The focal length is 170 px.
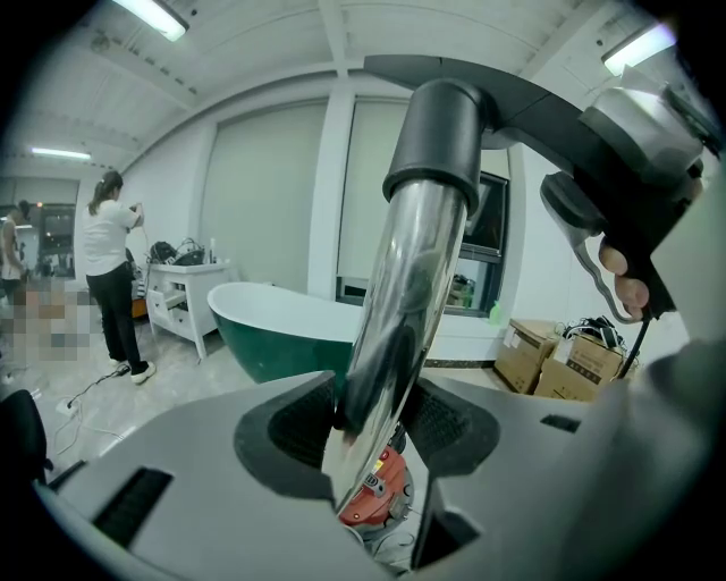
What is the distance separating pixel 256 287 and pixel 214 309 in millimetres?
538

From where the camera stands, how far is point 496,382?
1.187m

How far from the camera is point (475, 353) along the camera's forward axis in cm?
139.9

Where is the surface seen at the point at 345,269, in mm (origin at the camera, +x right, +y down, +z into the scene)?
(-180, -162, 1522)

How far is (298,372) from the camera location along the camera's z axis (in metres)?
0.800

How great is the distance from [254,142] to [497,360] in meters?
3.344

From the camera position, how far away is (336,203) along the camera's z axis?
1.283 m

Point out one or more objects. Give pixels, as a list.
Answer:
- dark collar (437, 136)
- chrome wand (398, 306)

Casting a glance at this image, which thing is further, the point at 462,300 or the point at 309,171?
the point at 462,300

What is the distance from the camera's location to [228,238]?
4.958 feet

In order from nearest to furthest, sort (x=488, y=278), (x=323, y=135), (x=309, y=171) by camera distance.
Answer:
(x=323, y=135) < (x=309, y=171) < (x=488, y=278)

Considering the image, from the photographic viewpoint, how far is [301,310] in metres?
1.241

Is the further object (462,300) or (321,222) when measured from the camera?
(462,300)

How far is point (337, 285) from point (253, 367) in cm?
110.5

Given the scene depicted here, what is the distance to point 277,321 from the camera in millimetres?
1172

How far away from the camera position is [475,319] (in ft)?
4.959

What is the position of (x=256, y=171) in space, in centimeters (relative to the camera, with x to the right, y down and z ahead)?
(-110.9, -118.3, 138.1)

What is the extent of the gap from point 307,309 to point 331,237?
592mm
